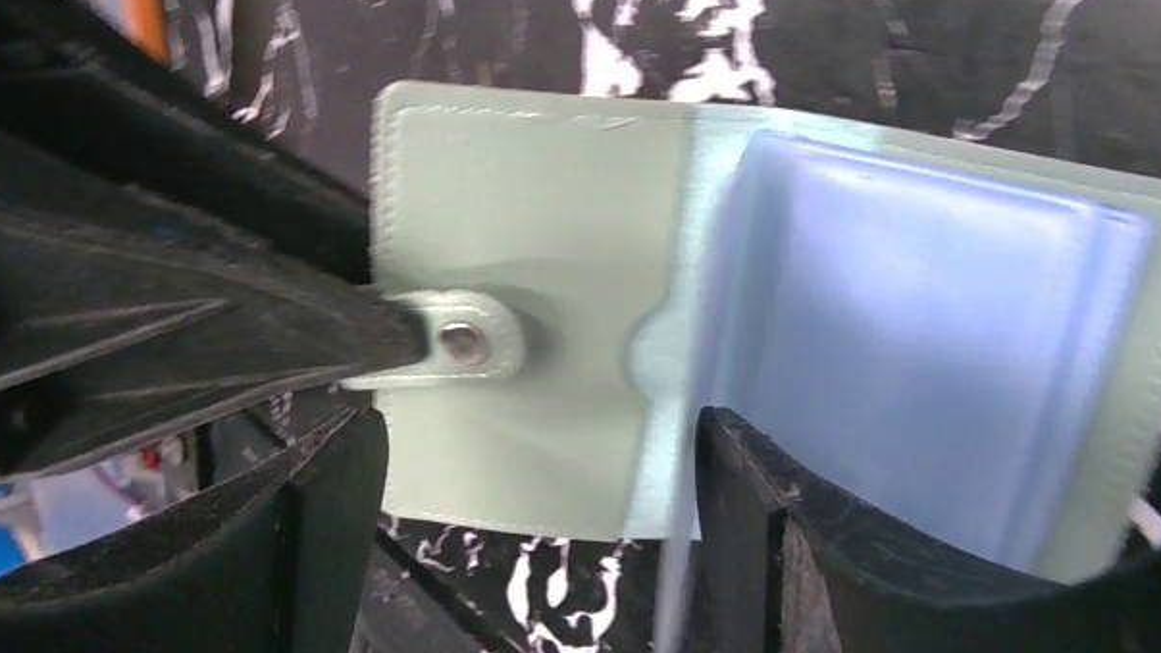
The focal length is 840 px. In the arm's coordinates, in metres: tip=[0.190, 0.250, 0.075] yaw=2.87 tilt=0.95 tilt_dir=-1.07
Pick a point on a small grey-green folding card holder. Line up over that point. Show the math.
Small grey-green folding card holder: at (545, 191)
Where the gripper would land: (668, 375)
Gap right in the image ≈ -0.013 m
Gap up in the image ≈ 0.039 m
Image right, in the arm's axes = (cos(yaw), sin(yaw)) = (cos(2.87), sin(2.87)) = (-0.963, 0.268)
Image up, in the arm's axes = (-sin(yaw), cos(yaw)) = (-0.268, -0.963)
Move = gap right × image right + gap up × image up = -0.013 × (-0.963, 0.268) + 0.039 × (-0.268, -0.963) = (0.002, -0.041) m
Target = tip + move = (0.190, 0.250) + (0.002, -0.041) = (0.192, 0.209) m
Distance to move = √(0.002² + (-0.041)²) = 0.041 m
Lined up to begin with (within 0.02 m)? 0.041 ≥ 0.02, so no
